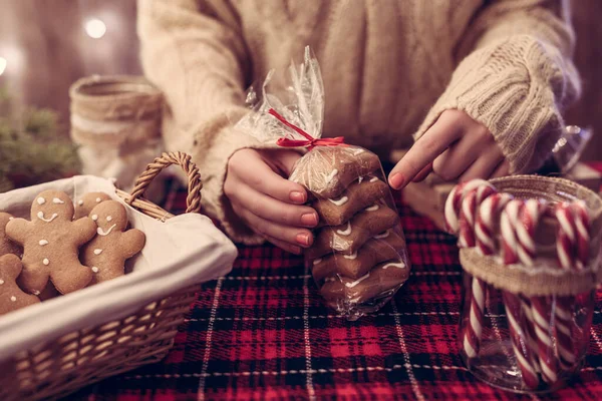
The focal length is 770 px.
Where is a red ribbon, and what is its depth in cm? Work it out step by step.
Pixel: (308, 137)
Opposite edges: (268, 111), (345, 145)
Span in pixels = sqrt((345 - 268)**2 + (145 - 111)**2) = 84 px
Physical span ~ 7.7 cm
Distance from the camera = focal length * physical span / span in pixels = 770 * 7.7 / 84 = 70.6 cm
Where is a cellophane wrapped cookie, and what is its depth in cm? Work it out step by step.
Pixel: (337, 197)
Opposite edges: (271, 73), (381, 304)
Span in pixels = sqrt((381 - 271)**2 + (304 - 73)**2) = 256 px
Physical span ~ 22.8 cm
Distance from the camera = focal length * physical span / span in pixels = 770 * 22.8 / 256 = 68.6 cm
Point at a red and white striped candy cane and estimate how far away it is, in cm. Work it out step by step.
Pixel: (510, 298)
Opposite edges: (508, 204), (532, 388)
Span in pixels = sqrt((532 - 508)**2 + (388 - 204)**2) = 186 px
Physical span ~ 14.0 cm
Distance from the camera = focal length * physical span / span in pixels = 770 * 14.0 / 186 = 58.0 cm
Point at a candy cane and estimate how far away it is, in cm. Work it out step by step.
Pixel: (466, 224)
Opposite edges: (466, 183), (476, 356)
Span in pixels = sqrt((476 - 466)**2 + (356 - 183)**2) = 173 px
Physical span ~ 13.1 cm
Distance from the camera = focal length * physical span / span in pixels = 770 * 13.1 / 173 = 58.3 cm
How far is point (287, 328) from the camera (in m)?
0.678
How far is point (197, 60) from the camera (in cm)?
89.6
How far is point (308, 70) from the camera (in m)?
0.744
